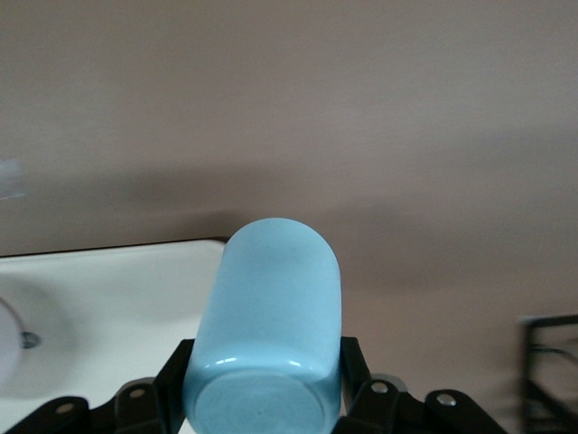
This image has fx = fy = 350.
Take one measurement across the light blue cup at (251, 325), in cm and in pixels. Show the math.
Real size: about 5.8 cm
Edges: (200, 325), (340, 325)
Apparent size = 340 - 200 = 140 px
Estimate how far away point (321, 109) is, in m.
0.281
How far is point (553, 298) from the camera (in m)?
0.328
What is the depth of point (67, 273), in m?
0.294
